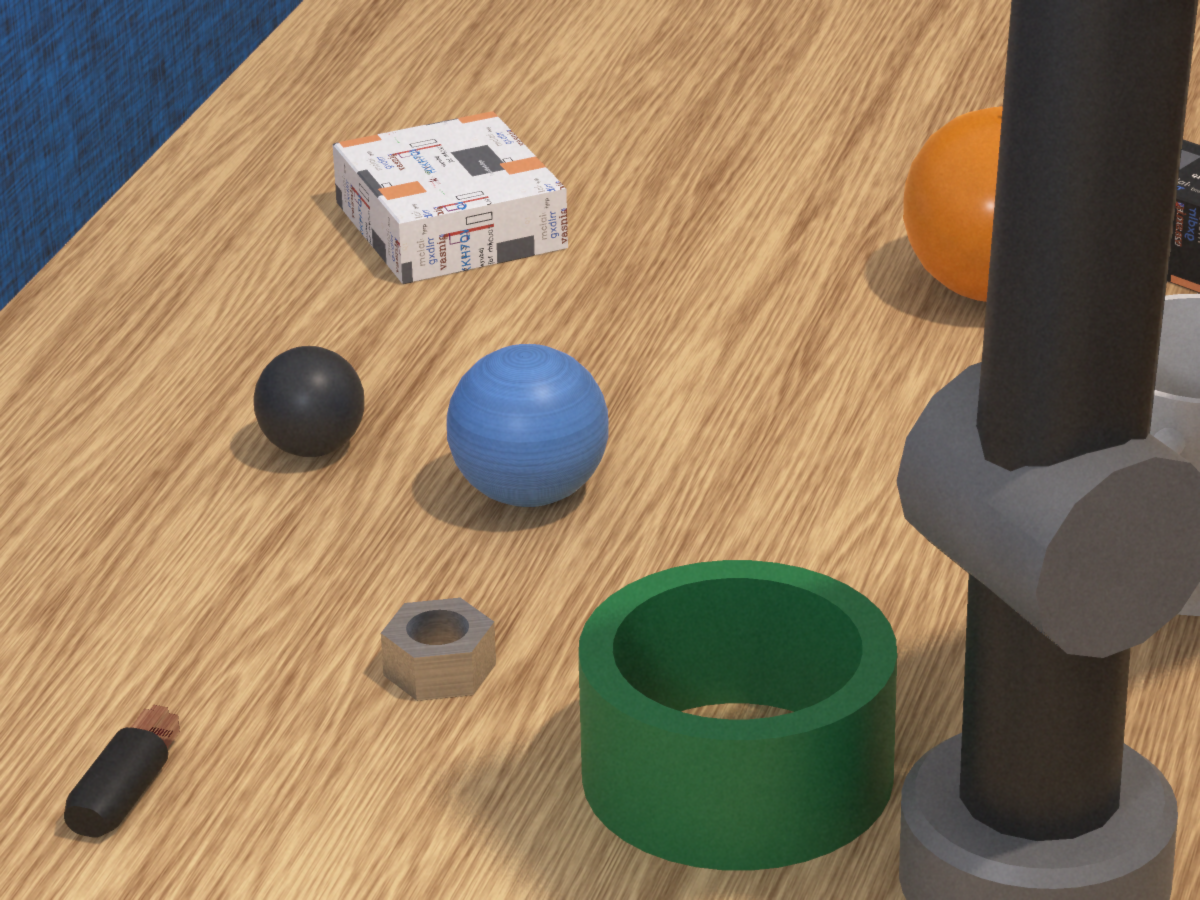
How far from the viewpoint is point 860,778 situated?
3.381 ft

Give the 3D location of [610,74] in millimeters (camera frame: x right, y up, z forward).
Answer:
(5, 165, 1512)

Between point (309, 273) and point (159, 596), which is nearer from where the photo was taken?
point (159, 596)

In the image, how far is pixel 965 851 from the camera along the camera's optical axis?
97.8 centimetres

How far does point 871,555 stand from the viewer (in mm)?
1175

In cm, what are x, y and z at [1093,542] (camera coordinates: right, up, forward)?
(13.1, -2.5, 91.5)

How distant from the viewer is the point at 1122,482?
0.910 metres

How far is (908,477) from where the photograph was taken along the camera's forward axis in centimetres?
95.7

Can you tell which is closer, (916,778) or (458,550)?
(916,778)

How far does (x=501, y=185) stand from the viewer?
4.459ft

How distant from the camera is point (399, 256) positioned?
4.408 ft

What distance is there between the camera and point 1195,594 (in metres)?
1.135

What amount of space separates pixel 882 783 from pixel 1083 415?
180 mm

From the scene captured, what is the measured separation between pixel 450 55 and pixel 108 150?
300mm

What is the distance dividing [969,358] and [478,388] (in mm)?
212

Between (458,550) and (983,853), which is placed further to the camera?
(458,550)

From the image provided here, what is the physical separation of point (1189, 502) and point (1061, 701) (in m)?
0.070
